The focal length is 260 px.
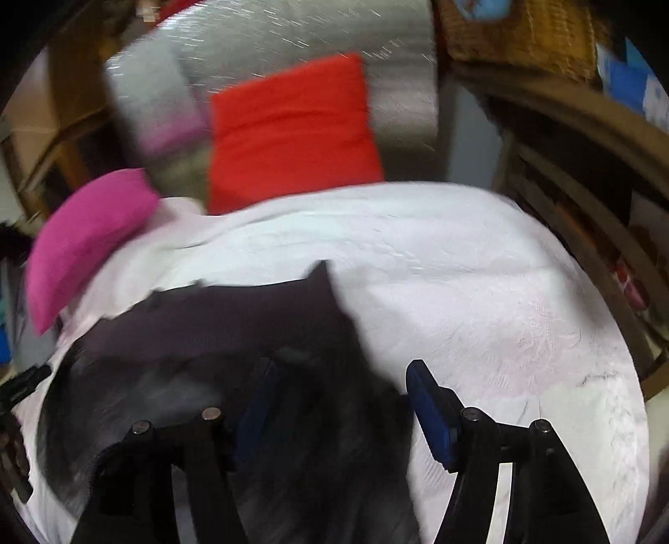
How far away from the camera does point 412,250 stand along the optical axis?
0.313 metres

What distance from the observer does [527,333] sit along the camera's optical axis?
0.210 metres

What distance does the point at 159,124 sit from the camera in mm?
535

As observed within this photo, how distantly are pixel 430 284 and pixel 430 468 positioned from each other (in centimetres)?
18.6

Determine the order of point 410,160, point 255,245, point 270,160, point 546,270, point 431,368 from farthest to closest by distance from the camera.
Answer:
1. point 410,160
2. point 270,160
3. point 255,245
4. point 546,270
5. point 431,368

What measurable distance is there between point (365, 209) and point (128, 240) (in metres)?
0.456

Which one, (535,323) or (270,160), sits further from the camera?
(270,160)

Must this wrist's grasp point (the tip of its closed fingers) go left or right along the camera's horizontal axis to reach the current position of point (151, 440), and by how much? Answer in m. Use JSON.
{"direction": "left", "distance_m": 0.059}

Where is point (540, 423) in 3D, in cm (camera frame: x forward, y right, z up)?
(6.1, 7.2, -4.6)

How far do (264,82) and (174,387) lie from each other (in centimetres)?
67.1

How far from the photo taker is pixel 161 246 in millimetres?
390

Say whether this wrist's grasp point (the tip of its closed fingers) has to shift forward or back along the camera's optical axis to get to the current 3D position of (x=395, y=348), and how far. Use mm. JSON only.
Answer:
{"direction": "forward", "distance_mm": 100}

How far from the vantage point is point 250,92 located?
18.49 inches

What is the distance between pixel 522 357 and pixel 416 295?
132 millimetres

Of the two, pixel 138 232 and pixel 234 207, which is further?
pixel 234 207

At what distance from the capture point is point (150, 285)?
1.242ft

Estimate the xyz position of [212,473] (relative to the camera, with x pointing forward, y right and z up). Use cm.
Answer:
(4.8, -3.2, -4.6)

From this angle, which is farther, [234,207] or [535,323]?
[234,207]

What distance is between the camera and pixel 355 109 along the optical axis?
0.458 meters

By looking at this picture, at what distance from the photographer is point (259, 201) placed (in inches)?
19.34

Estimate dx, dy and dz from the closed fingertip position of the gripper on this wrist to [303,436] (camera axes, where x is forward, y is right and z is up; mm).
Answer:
(30, -25, -63)

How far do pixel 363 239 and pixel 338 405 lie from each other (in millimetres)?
231

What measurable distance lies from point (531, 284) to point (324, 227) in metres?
0.296

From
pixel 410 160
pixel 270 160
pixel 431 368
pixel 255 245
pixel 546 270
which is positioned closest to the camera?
pixel 431 368

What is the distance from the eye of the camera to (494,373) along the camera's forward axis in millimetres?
194

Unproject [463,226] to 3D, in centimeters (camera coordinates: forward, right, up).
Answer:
(33.3, 18.1, 9.8)

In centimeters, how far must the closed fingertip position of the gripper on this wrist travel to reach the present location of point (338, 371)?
6.7
